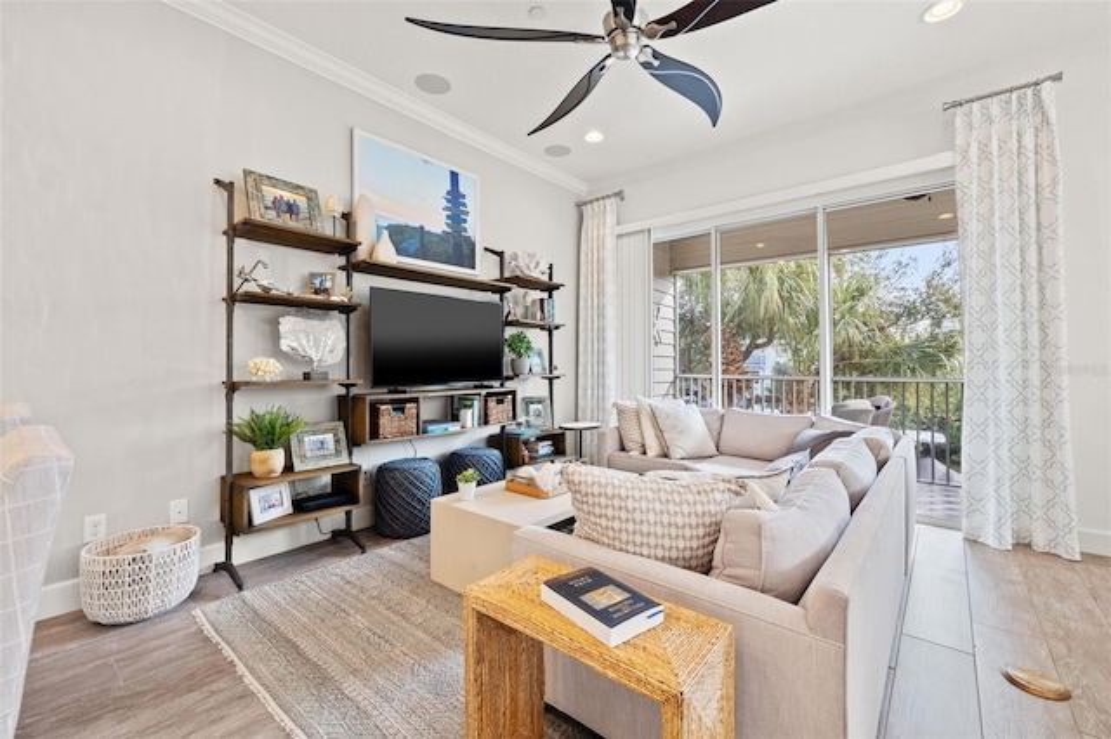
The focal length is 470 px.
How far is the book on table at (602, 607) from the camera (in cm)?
100.6
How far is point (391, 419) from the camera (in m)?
3.070
